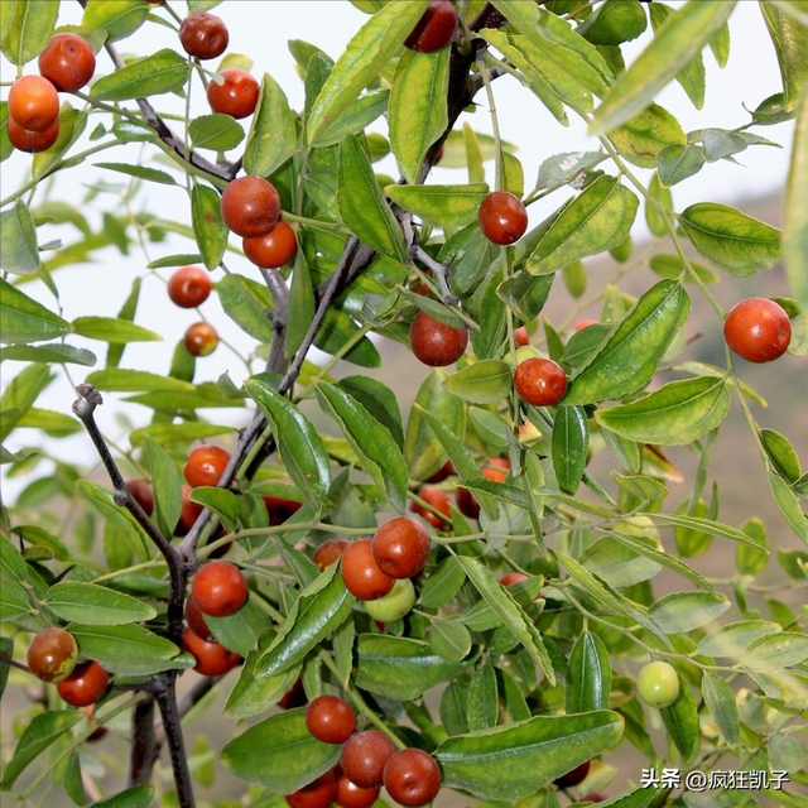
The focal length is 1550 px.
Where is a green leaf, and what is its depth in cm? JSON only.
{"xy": [525, 753], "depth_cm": 41.3}
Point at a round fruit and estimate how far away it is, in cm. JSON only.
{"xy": [758, 330], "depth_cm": 38.9}
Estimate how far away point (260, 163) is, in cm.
43.2
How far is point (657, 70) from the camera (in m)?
0.27
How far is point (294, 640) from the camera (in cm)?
41.2
